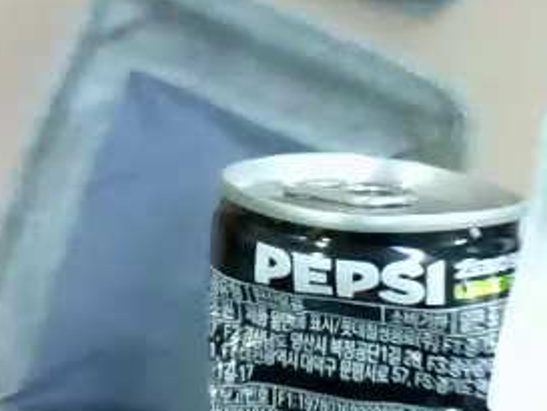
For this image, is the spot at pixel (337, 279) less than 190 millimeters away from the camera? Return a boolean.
True
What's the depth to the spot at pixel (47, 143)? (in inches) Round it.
14 inches.
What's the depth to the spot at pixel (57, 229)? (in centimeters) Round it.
39 centimeters.
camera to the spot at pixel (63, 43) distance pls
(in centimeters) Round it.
41 centimeters.
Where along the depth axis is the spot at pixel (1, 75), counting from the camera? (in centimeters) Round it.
40 centimeters.
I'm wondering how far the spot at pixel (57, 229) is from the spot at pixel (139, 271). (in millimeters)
52 millimeters.
